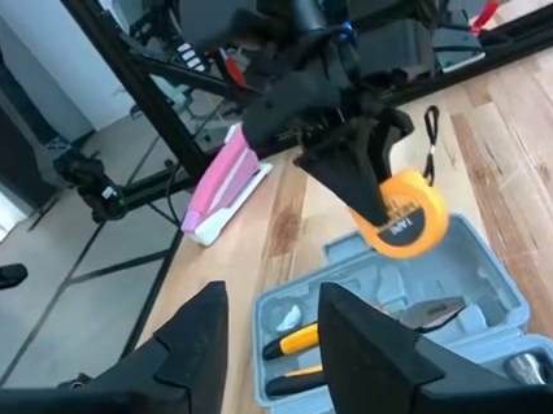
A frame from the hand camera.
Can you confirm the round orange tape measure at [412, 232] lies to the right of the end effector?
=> Yep
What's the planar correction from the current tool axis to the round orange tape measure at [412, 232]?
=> Right 108 mm and down 52 mm
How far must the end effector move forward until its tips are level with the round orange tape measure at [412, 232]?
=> ~186 mm
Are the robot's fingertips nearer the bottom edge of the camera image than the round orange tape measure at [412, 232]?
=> Yep
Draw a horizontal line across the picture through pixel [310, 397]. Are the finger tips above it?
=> Yep
